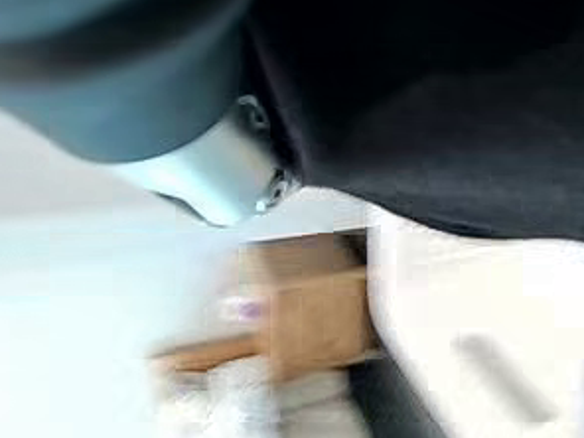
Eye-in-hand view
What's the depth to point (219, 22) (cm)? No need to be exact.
Looks like 8 centimeters.
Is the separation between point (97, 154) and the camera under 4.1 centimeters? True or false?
False.
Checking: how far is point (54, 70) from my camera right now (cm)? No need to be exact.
8 centimeters.
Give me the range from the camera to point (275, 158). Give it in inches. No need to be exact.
4 inches or so.
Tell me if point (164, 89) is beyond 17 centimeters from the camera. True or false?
False.
